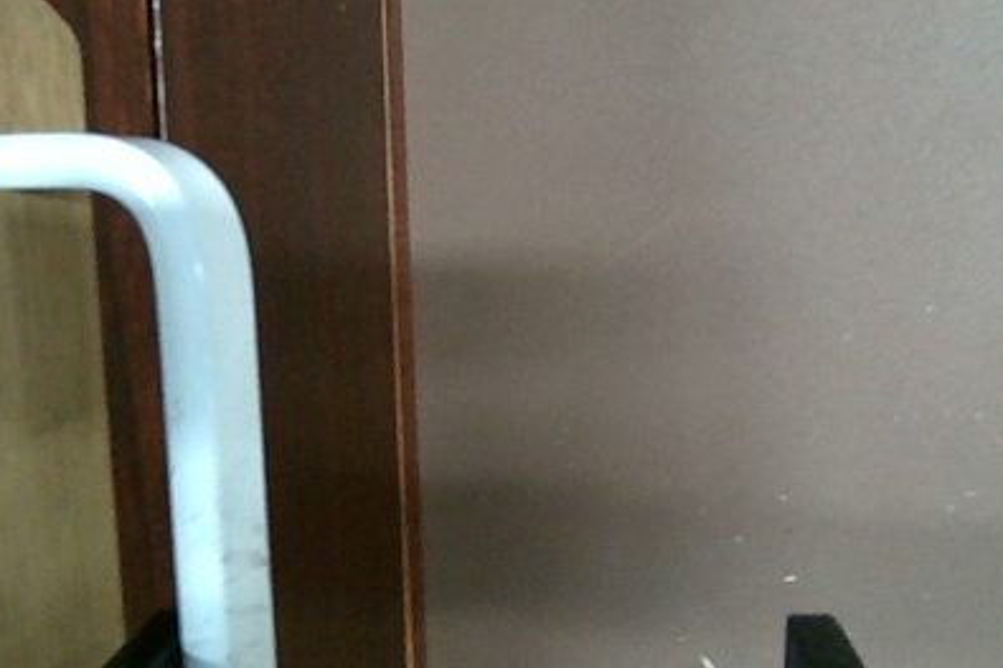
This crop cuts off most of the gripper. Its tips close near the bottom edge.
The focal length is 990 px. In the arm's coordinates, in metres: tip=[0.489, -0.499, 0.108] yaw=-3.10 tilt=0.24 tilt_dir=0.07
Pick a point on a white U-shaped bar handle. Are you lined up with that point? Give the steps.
White U-shaped bar handle: at (214, 514)
Spot straight below the gripper: (616, 475)
Offset right in the image ~ -0.022 m
Offset up in the image ~ 0.039 m (measured parallel to the ground, though from here the point appears below the landing spot)
Image right, in the arm's axes = (cos(yaw), sin(yaw)) = (cos(-3.10), sin(-3.10)) = (-0.999, -0.042)
Image up, in the arm's axes = (-sin(yaw), cos(yaw)) = (0.042, -0.999)
Move = offset right * image right + offset up * image up = -0.022 * (-0.999, -0.042) + 0.039 * (0.042, -0.999) = (0.024, -0.038) m
Target = tip + move = (0.489, -0.499) + (0.024, -0.038) = (0.513, -0.537) m
Length of the move = sqrt(0.024**2 + (-0.038)**2) = 0.045 m
Lined up (within 0.02 m)? 0.045 >= 0.02, so no
